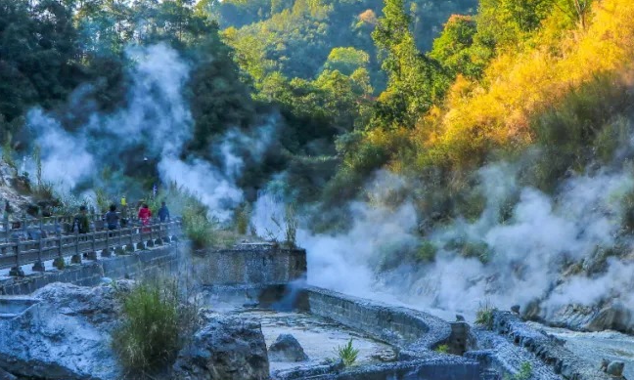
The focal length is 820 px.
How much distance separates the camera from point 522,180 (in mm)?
24898

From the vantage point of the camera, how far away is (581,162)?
2269 centimetres

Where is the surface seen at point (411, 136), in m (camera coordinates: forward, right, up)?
(36.14, 4.18, 2.39)

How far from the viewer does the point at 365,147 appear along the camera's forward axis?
124 ft

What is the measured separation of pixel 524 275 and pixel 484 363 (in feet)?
29.6

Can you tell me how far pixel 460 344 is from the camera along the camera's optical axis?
50.4 ft

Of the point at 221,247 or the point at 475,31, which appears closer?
the point at 221,247

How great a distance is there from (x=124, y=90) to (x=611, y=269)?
32638 millimetres

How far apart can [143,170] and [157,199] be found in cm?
1215

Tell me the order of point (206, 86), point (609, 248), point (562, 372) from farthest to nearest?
point (206, 86) > point (609, 248) > point (562, 372)

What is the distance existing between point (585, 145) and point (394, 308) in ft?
27.8

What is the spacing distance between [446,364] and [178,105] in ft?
117

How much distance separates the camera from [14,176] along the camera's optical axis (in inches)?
1055

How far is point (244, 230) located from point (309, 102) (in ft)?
57.6

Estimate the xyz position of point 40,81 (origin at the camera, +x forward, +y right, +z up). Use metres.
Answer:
(40.17, -13.61, 5.36)

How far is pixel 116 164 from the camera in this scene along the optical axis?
43380 millimetres

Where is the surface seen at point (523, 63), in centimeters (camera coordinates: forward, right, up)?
(2950, 750, 458)

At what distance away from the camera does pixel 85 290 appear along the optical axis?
12073mm

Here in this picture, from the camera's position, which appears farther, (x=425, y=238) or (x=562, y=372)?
(x=425, y=238)

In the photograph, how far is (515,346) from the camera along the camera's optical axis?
44.4 ft

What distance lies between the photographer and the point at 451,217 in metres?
28.0

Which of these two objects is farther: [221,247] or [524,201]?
[221,247]

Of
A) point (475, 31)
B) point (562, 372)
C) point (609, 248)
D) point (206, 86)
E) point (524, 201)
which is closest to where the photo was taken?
point (562, 372)
